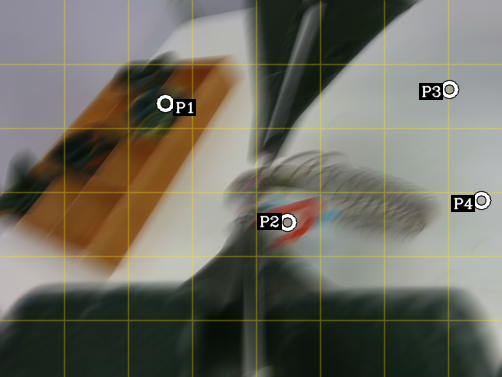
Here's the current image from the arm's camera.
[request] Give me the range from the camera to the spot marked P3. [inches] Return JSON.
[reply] {"result_in": 13.8}
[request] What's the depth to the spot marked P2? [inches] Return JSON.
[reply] {"result_in": 6.4}
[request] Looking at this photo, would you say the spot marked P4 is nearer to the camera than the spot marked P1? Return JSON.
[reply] {"result": true}
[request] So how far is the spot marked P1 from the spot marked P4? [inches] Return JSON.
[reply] {"result_in": 16.3}
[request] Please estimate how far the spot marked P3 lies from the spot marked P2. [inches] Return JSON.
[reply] {"result_in": 12.0}
